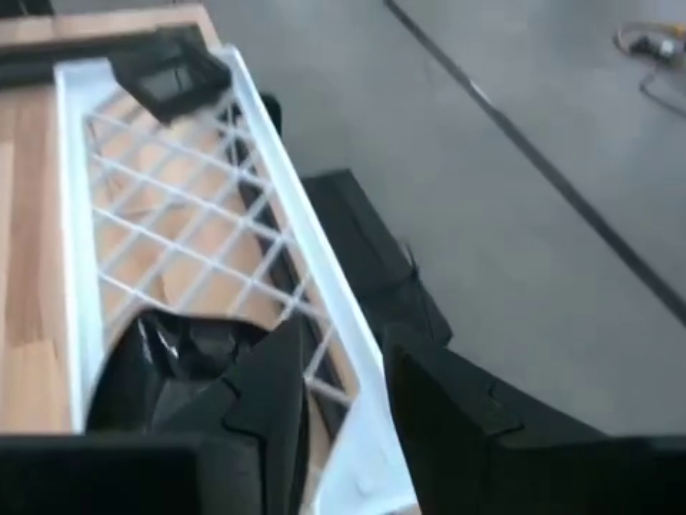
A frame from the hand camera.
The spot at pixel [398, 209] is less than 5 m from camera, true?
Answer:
Yep.
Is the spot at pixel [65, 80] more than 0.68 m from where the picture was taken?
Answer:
Nope.
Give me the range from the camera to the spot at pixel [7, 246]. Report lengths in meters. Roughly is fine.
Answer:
0.41 m.
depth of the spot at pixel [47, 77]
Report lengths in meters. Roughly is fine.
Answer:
0.56 m.
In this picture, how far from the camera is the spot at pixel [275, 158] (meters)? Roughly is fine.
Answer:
0.30 m.
